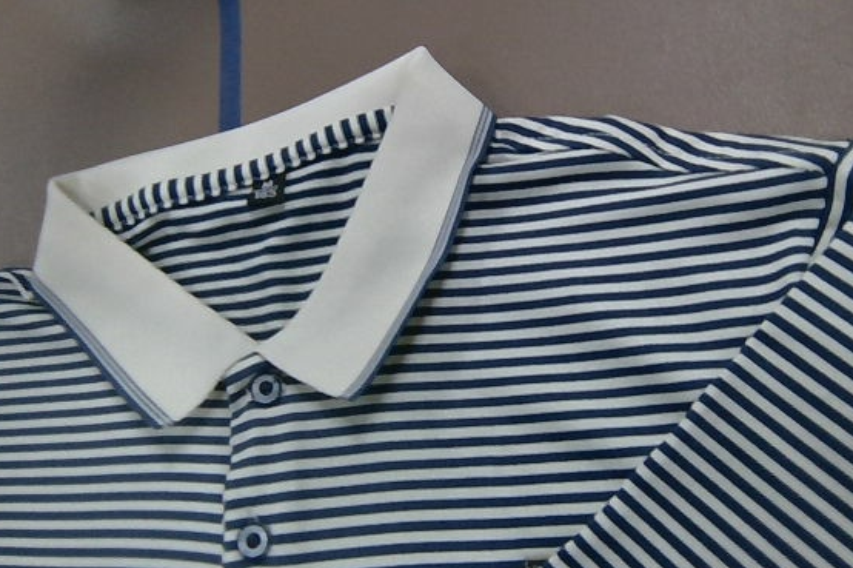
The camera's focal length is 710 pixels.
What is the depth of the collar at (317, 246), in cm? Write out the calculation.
Physical span ≈ 15.9 cm
Edges: (76, 332), (463, 194)
Apparent span = √((463 - 76)² + (332 - 194)²) = 411 px
Depth = focal length × physical span / apparent span = 710 × 15.9 / 411 = 27.5 cm
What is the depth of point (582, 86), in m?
0.263
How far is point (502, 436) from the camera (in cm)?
22.8
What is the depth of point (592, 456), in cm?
22.0
